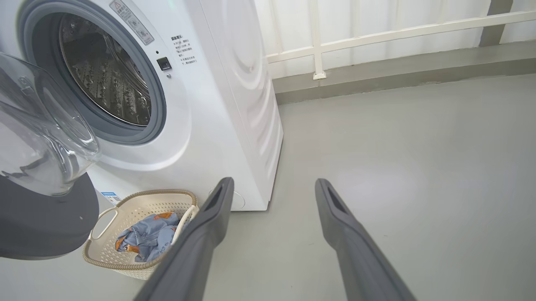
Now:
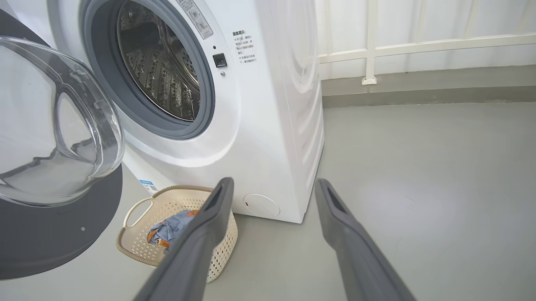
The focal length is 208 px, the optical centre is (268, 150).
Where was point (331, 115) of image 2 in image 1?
[288, 110]
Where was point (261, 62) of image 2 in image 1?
[201, 63]
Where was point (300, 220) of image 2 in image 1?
[264, 208]
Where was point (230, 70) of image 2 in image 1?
[175, 71]
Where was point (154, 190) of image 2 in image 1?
[117, 200]
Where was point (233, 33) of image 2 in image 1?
[171, 38]
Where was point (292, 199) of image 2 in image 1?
[252, 188]
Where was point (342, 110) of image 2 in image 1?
[299, 104]
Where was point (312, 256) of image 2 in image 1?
[277, 238]
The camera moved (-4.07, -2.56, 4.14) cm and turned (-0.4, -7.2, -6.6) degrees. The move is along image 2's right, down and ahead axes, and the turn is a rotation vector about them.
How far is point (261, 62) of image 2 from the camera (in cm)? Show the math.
In image 1: (201, 63)
Lens distortion: small
Without the rotation = (201, 63) rotated by (0.4, 7.2, 6.6) degrees = (239, 58)
Disparity in x = 239 − 261 = -22 px
Pixels from centre = 239 − 268 = -29 px
Depth = (focal length × move right − pixels from centre × move ahead) ÷ disparity = (208 × (-4.07) − (-29) × 4.14) ÷ (-22) = (-846.56 − (-120.06)) ÷ (-22) = -726.5 ÷ (-22) = 33.0 cm
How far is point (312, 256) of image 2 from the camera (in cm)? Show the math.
In image 1: (277, 238)
Lens distortion: small
Without the rotation = (277, 238) rotated by (0.4, 7.2, 6.6) degrees = (293, 239)
Disparity in x = 293 − 312 = -19 px
Pixels from centre = 293 − 268 = 25 px
Depth = (focal length × move right − pixels from centre × move ahead) ÷ disparity = (208 × (-4.07) − 25 × 4.14) ÷ (-19) = (-846.56 − 103.5) ÷ (-19) = -950.06 ÷ (-19) = 50.0 cm
